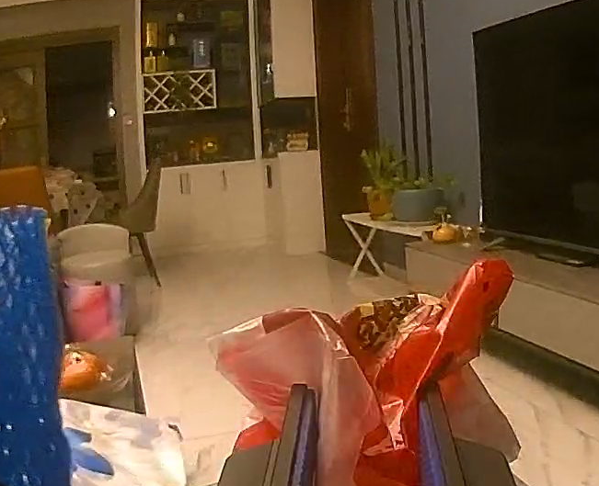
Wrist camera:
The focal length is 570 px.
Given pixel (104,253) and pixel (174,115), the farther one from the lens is pixel (174,115).
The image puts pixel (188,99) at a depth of 16.6 ft.
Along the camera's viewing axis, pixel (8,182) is 9.7 ft out.
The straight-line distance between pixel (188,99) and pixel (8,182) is 7.9 ft.
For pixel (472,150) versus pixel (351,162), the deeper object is pixel (351,162).
